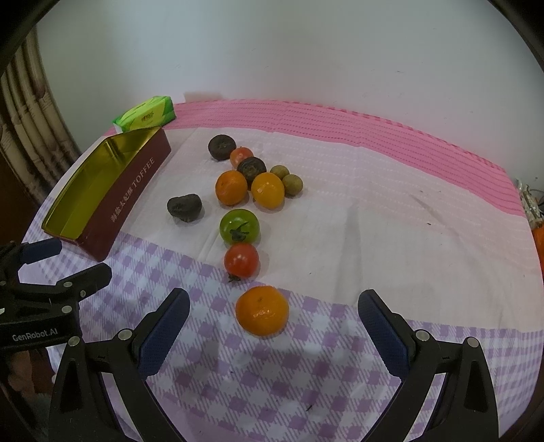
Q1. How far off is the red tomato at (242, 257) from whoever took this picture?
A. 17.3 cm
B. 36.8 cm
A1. A

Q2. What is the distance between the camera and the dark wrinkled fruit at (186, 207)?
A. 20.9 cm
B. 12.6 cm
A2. A

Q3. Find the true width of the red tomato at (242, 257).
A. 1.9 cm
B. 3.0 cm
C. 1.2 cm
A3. B

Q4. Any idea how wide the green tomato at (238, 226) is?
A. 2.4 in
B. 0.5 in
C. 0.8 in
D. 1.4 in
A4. D

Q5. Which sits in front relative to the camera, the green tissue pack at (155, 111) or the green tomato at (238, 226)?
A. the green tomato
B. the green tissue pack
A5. A

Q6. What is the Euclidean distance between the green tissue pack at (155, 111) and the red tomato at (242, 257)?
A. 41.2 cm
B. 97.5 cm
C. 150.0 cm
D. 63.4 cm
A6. A

